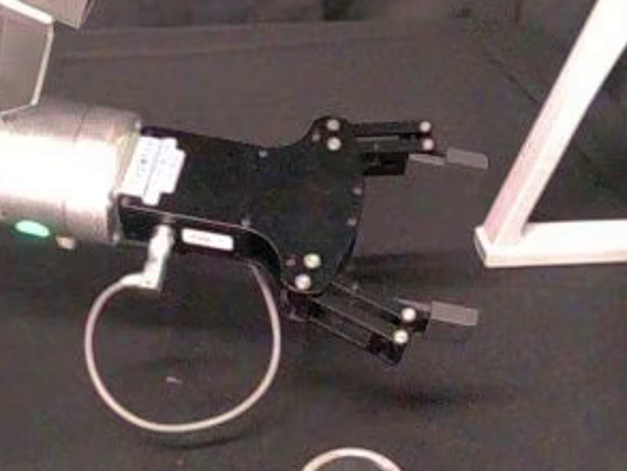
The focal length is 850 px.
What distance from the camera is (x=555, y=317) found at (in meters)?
0.47

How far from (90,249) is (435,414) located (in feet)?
0.72

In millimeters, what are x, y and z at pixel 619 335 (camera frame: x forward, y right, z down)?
(464, 166, 54)

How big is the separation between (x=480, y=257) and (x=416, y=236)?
0.136ft

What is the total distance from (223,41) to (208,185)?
1.362 feet

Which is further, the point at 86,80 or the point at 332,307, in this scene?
the point at 86,80

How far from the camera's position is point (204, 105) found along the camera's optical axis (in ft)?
2.10

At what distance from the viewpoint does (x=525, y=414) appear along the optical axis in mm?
416

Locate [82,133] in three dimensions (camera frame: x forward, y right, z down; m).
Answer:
(0.335, -0.093, -0.041)

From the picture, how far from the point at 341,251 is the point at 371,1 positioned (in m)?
0.51

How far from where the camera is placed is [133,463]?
37.4 centimetres

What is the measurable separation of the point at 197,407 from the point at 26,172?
141mm

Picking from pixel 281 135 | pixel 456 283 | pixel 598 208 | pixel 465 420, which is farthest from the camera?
pixel 281 135

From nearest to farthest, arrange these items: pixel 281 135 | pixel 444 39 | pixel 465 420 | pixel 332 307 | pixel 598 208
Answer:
1. pixel 332 307
2. pixel 465 420
3. pixel 598 208
4. pixel 281 135
5. pixel 444 39

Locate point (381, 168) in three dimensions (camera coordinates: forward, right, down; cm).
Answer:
(38.0, 3.0, -3.0)

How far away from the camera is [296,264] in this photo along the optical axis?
1.079 feet

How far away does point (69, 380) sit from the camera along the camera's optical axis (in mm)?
410

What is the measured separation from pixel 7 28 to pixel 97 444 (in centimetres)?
20.0

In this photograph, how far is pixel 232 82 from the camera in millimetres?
674

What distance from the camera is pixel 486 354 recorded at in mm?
445

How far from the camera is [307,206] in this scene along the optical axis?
34.3cm

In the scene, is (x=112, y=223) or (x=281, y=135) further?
(x=281, y=135)

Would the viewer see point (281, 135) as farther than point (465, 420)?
Yes
